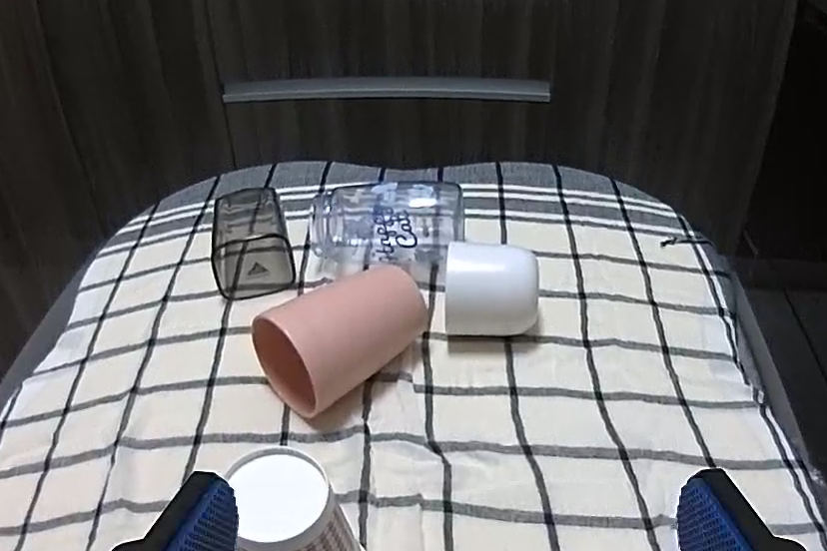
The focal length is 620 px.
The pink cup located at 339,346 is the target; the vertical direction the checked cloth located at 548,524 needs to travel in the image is up.
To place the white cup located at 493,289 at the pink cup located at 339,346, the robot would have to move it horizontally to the left in the image.
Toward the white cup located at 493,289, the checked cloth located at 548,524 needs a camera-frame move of 2.8 centimetres left, 13.5 centimetres up and 7.9 centimetres forward.
